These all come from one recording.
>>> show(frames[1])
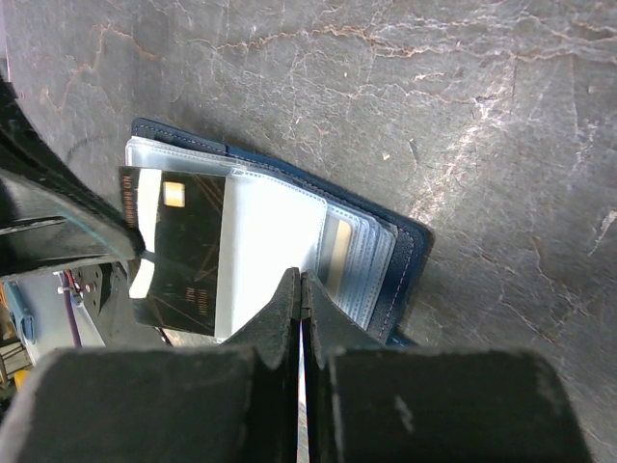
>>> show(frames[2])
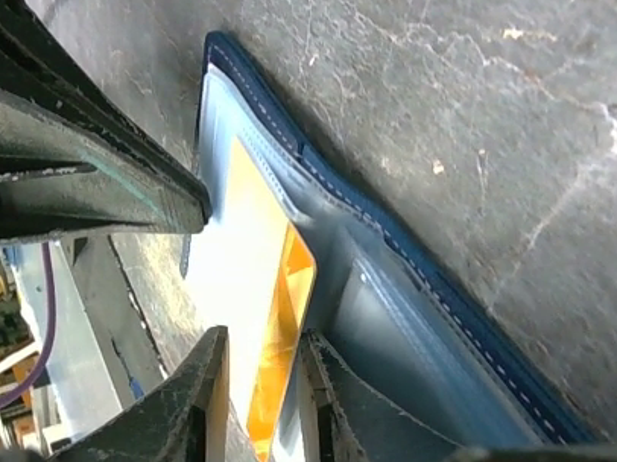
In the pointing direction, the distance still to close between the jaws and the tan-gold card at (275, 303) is 1.5 cm.
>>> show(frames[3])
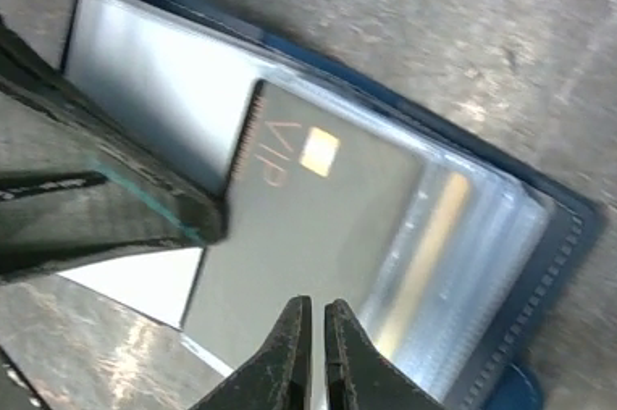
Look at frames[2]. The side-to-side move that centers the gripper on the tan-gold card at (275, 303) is 0.4 cm right.
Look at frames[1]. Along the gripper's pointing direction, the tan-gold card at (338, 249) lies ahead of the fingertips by 0.5 cm.
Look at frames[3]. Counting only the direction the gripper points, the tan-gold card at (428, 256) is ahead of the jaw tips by 1.9 cm.
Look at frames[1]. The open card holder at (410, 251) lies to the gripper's right.
